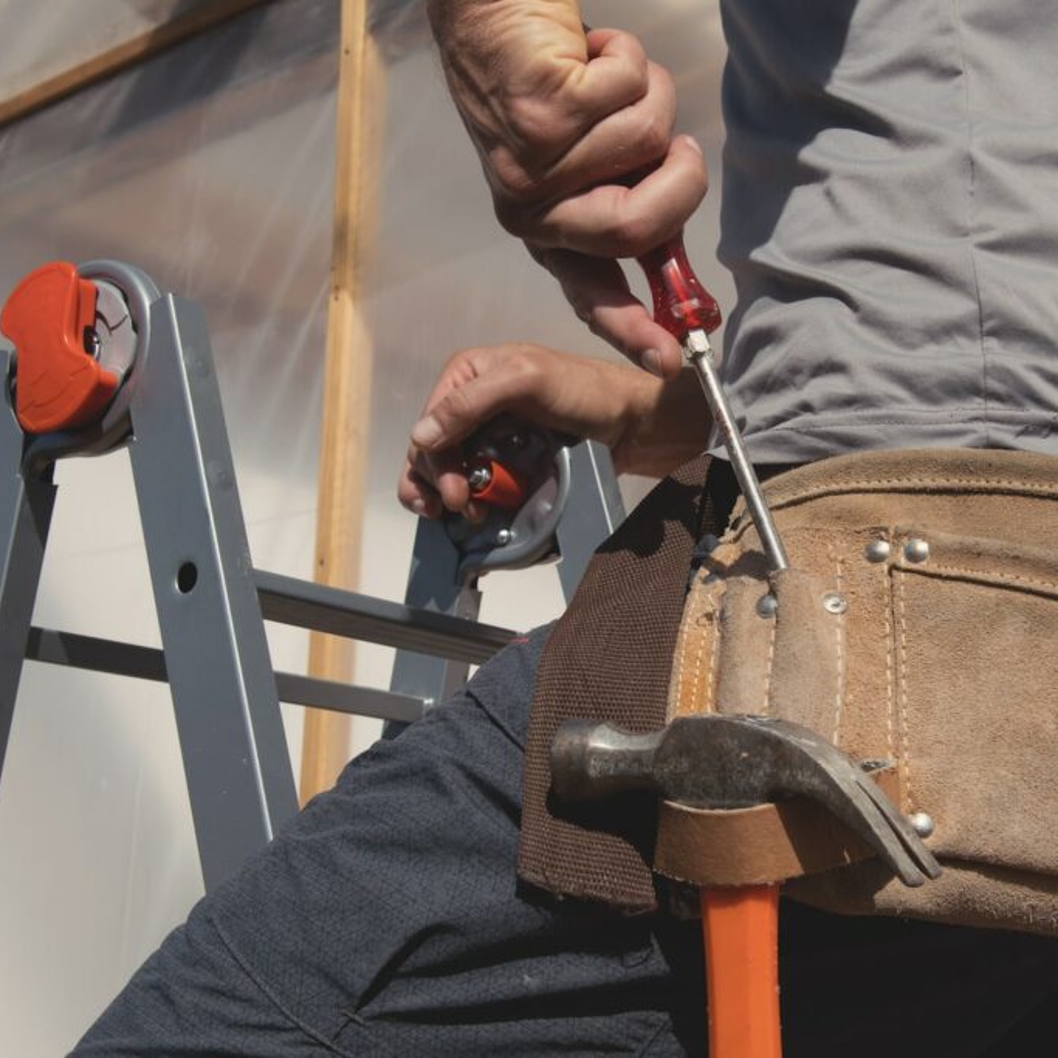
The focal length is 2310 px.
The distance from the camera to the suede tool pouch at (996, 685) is 78.0 centimetres.
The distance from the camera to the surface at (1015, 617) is 78.6 centimetres.
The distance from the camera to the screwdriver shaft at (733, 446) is 81.6 centimetres.
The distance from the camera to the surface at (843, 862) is 76.4 centimetres.
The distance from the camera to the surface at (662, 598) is 86.1 centimetres.
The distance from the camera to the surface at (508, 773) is 84.4 centimetres.
